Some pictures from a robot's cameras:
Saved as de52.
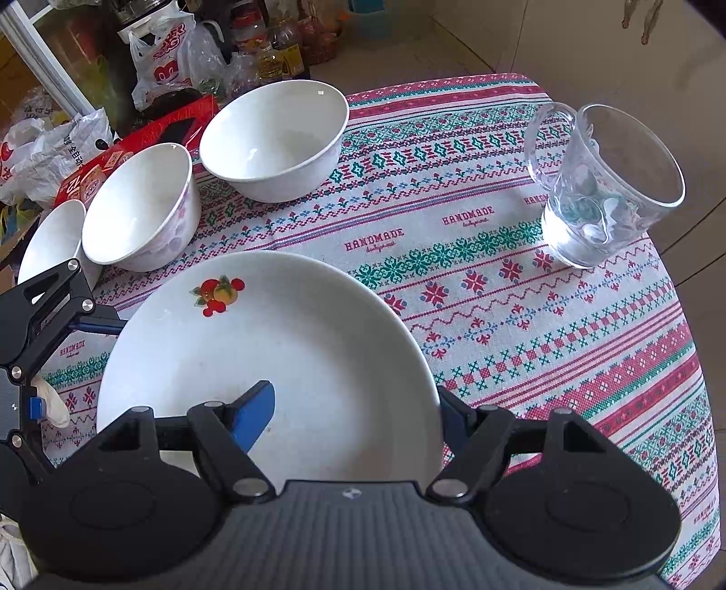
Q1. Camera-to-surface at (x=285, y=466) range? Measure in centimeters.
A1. 13.4 centimetres

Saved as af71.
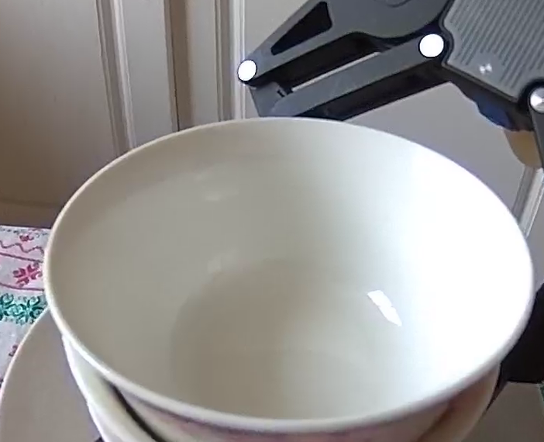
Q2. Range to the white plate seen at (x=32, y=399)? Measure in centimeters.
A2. 17.4 centimetres

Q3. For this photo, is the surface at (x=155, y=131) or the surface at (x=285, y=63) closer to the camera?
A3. the surface at (x=285, y=63)

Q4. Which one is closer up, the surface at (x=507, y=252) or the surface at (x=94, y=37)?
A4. the surface at (x=507, y=252)

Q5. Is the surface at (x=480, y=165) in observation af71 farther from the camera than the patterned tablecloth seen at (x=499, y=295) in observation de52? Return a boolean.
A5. true

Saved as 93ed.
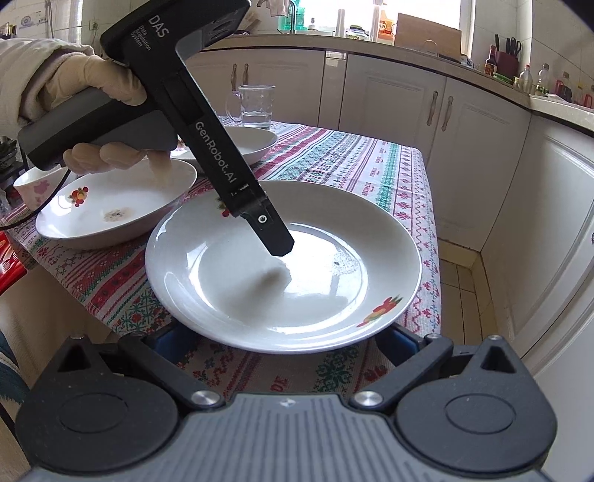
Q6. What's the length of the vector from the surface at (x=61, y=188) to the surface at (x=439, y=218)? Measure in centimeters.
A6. 122.5 centimetres

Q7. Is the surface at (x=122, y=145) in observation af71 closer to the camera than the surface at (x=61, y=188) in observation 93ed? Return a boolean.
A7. false

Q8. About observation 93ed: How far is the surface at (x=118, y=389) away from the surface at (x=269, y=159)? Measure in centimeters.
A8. 38.0 centimetres

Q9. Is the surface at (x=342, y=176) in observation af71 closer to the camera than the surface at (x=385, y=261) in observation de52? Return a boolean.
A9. true

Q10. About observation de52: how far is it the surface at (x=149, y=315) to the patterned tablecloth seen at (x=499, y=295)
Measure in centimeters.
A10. 20.2 centimetres

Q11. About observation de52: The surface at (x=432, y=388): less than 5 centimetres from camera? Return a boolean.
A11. false

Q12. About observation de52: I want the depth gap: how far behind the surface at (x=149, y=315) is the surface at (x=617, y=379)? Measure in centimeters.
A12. 3.3 centimetres

